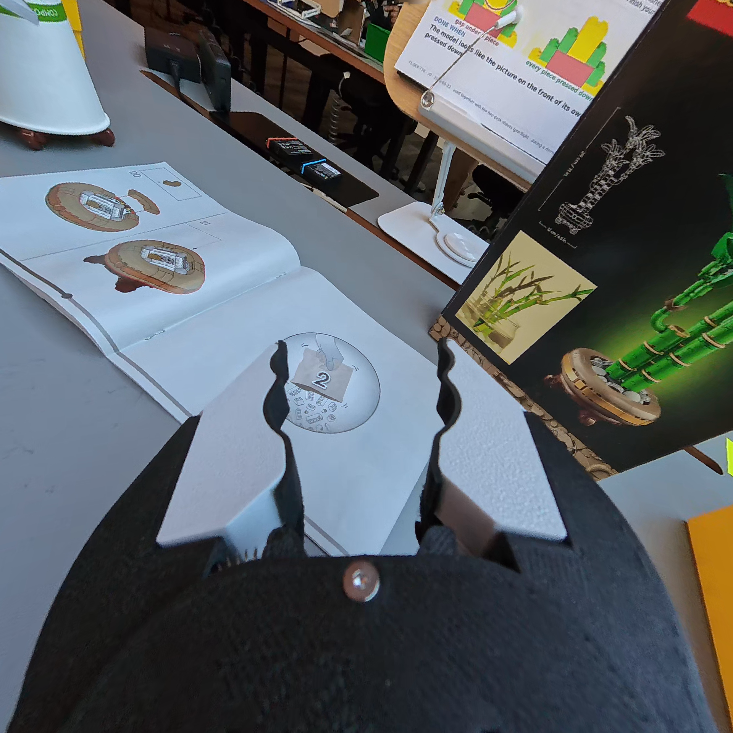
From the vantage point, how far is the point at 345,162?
1.676ft

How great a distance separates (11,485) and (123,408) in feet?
0.168

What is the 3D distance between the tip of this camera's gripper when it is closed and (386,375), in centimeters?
10.4

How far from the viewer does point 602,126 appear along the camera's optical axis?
17.3cm

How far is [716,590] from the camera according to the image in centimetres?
22.3

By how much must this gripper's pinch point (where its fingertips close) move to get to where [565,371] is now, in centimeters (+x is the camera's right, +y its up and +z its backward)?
(15.3, -1.7, -8.1)

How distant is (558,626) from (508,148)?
1.139ft

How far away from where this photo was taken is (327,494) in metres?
0.182

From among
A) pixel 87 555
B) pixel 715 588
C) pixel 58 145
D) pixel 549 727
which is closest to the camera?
pixel 549 727

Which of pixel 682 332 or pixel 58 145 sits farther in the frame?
pixel 58 145

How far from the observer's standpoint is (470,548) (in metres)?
0.069

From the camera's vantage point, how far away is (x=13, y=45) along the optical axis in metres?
0.228

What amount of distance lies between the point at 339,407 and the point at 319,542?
0.085m

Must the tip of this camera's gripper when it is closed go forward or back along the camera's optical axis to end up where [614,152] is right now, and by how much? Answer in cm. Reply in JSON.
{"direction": "forward", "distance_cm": 2.1}

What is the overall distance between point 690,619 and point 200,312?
410 mm

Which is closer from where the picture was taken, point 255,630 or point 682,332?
point 255,630

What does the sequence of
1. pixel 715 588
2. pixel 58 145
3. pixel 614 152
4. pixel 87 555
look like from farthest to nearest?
1. pixel 58 145
2. pixel 715 588
3. pixel 614 152
4. pixel 87 555

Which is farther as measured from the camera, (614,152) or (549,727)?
(614,152)

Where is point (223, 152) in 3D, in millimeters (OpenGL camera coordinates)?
(-180, 269, -385)

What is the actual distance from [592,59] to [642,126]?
16.2 centimetres

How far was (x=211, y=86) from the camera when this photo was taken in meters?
0.452

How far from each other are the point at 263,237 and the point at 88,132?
189 millimetres

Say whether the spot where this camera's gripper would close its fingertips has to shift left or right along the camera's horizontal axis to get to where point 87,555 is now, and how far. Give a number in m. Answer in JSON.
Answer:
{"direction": "left", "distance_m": 0.051}

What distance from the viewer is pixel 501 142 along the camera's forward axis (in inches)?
11.02

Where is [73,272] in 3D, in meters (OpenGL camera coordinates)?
(-0.191, 0.062, -0.201)

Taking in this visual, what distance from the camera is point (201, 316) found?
226 mm

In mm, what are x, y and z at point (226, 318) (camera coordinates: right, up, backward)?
(-105, 36, -232)
